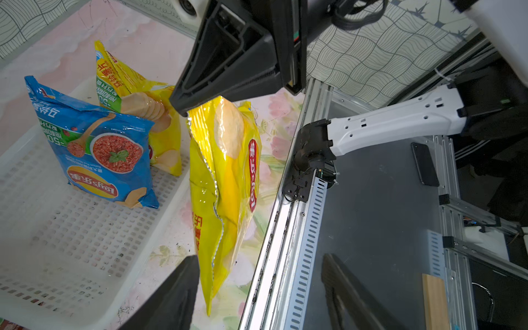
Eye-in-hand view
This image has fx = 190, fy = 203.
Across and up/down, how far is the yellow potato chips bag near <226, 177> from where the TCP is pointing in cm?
To center the yellow potato chips bag near <226, 177> on the tool axis, the gripper moves 2.6 cm left and 1.5 cm up.
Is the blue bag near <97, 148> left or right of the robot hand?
Relative to the end effector, the blue bag near <97, 148> falls on the left.
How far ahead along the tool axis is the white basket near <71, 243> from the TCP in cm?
Moving straight along its axis, the tool tip reaches the level of the white basket near <71, 243> after 18.2 cm.
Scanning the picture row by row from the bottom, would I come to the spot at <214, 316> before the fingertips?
Yes.
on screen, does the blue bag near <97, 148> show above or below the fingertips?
In the 2D image, the blue bag near <97, 148> is above the fingertips.
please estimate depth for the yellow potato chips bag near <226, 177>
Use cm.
The z-distance from the camera to the yellow potato chips bag near <226, 177> is 13.9 cm.
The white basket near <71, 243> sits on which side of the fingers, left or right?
Aligning the TCP with the white basket near <71, 243> requires a shift to the left.
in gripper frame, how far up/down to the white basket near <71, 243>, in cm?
The up/down move of the end effector in its own frame that lines it up with the white basket near <71, 243> is 19.8 cm down.
